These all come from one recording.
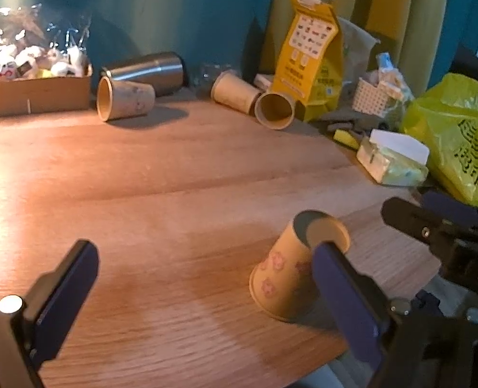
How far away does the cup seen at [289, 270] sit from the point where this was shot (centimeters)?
22.2 cm
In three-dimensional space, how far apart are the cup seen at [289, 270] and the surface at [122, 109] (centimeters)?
35.4 cm
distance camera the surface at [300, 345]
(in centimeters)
23.1 cm
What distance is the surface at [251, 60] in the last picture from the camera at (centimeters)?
69.6 cm
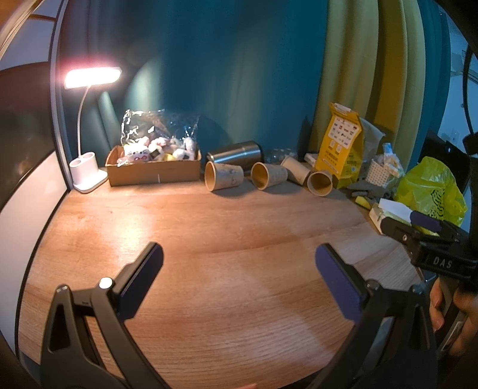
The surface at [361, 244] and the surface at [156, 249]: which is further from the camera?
The surface at [361, 244]
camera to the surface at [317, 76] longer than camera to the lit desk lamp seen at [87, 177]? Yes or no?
Yes
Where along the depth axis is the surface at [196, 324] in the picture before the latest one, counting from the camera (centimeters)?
22.4 cm
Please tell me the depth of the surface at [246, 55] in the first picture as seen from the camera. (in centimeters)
67.4 cm
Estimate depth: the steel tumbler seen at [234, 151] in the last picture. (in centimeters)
51.1 cm
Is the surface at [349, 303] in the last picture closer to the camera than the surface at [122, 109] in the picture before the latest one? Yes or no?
Yes
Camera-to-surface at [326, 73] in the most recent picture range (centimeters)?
49.7 cm
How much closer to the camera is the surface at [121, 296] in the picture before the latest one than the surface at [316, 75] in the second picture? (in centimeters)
28.3 cm
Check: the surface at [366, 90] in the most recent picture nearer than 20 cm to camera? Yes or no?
No
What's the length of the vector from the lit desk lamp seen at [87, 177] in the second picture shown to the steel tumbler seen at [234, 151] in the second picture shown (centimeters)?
43.6 cm
